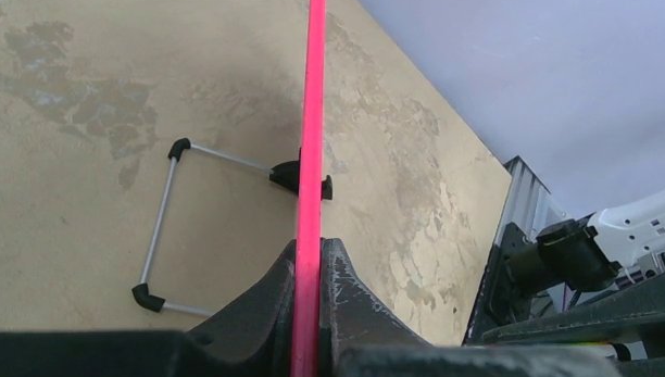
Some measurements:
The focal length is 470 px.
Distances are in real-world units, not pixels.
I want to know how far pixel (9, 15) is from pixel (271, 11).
about 31.8 cm
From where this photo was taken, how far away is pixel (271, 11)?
about 62.8 cm
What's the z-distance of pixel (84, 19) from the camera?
about 43.6 cm
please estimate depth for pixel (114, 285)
about 34.3 cm
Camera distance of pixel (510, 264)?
about 65.3 cm
